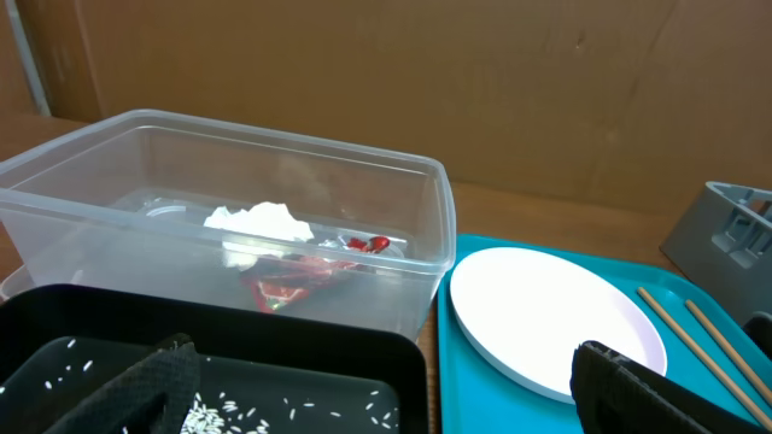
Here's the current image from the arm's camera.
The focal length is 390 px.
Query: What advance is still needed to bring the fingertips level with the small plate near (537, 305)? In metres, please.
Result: The gripper's remaining advance to be level with the small plate near (537, 305) is 0.230 metres.
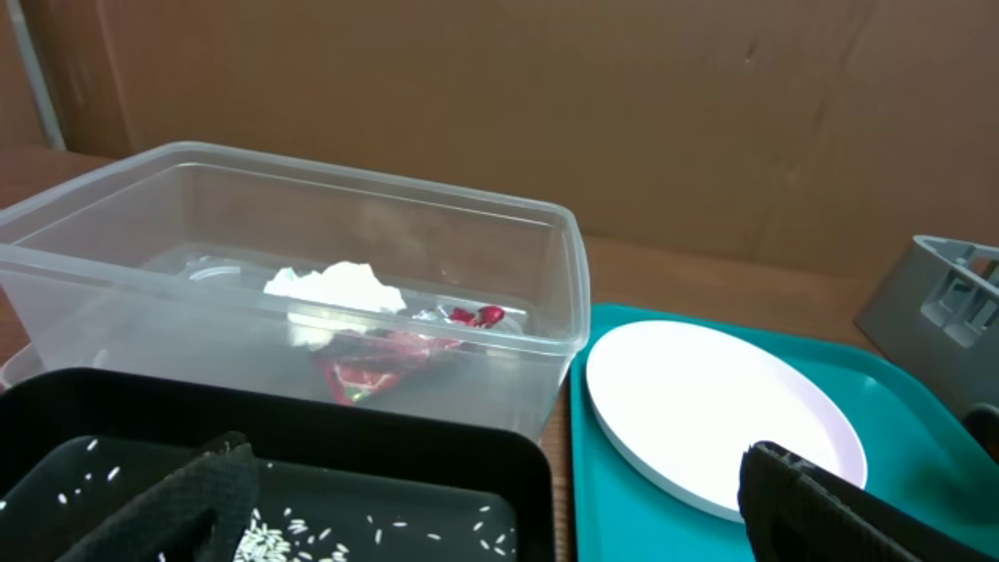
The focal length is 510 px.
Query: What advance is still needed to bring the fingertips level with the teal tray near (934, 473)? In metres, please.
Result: The gripper's remaining advance to be level with the teal tray near (934, 473) is 0.186 metres.
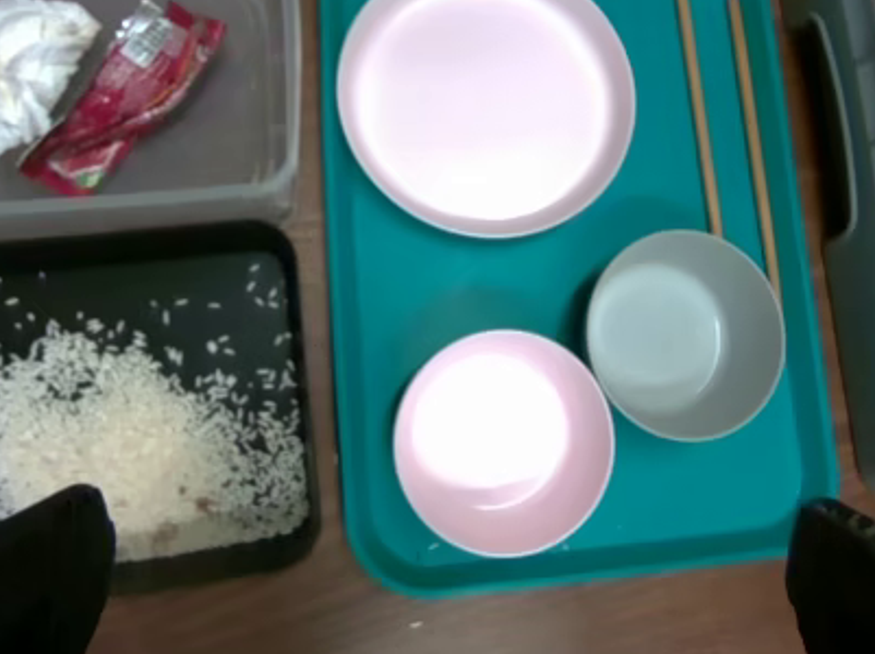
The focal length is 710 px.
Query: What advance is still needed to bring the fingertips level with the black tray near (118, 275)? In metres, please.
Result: The gripper's remaining advance to be level with the black tray near (118, 275) is 0.297 metres.
